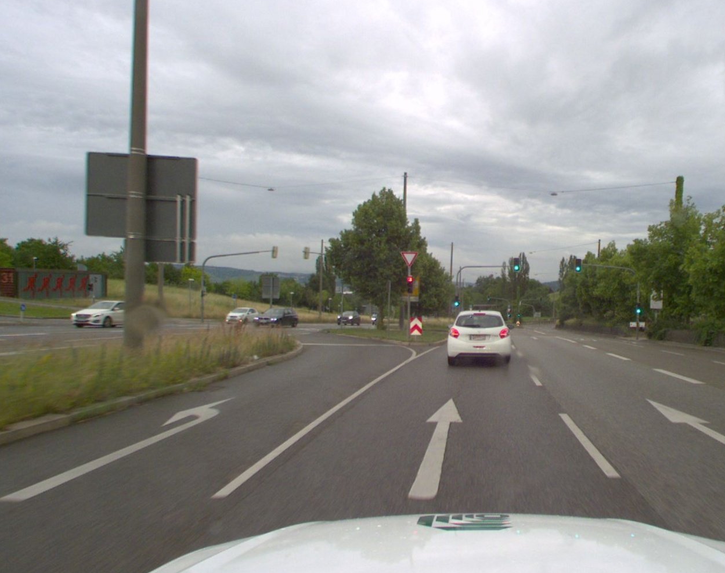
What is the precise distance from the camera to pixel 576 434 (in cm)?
633

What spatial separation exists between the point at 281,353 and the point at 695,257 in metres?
22.9

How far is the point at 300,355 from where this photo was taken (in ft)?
59.6

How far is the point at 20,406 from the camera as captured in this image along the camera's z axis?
7.78 metres

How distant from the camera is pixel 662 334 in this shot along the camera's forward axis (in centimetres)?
3512

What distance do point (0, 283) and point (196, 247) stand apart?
5313 cm

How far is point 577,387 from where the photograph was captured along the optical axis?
33.7 feet

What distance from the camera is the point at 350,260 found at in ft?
129

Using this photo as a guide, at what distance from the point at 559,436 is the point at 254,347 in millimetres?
10793

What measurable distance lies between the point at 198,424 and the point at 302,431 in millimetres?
1697

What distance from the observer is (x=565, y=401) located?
857cm

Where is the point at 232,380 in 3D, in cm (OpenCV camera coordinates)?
(-260, 197, 1246)

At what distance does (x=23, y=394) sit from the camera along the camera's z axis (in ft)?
25.9

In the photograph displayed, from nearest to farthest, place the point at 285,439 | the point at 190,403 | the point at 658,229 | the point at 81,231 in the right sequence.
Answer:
the point at 285,439, the point at 190,403, the point at 81,231, the point at 658,229

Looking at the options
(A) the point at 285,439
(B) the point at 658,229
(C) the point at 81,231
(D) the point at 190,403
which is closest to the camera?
(A) the point at 285,439

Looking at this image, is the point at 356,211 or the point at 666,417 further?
the point at 356,211

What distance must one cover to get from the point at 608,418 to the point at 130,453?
5.75 m

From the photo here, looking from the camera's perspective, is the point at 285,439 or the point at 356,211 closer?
the point at 285,439

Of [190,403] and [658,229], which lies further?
[658,229]

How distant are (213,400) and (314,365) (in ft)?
17.9

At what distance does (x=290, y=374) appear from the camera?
13.4m

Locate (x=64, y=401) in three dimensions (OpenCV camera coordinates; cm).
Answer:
(-395, 156, 846)

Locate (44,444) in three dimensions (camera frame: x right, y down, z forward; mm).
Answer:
(-3512, 1784, 7077)
